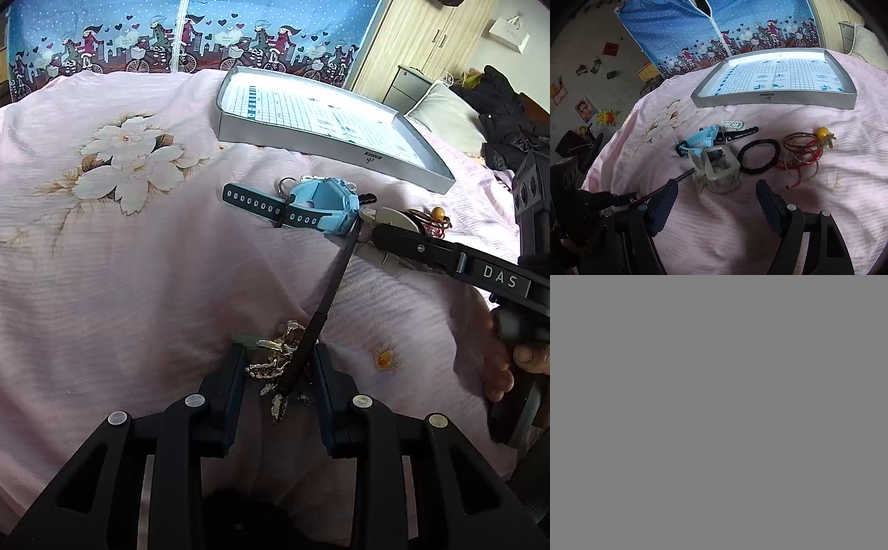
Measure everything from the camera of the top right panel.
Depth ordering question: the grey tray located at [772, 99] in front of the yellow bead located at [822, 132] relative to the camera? no
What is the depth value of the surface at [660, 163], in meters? approximately 0.217 meters
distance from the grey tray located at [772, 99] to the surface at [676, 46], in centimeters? approximately 110.4 centimeters
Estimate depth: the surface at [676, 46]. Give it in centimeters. approximately 82.9 centimeters
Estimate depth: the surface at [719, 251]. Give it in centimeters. approximately 9.4 centimeters
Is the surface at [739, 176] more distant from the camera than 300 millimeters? no
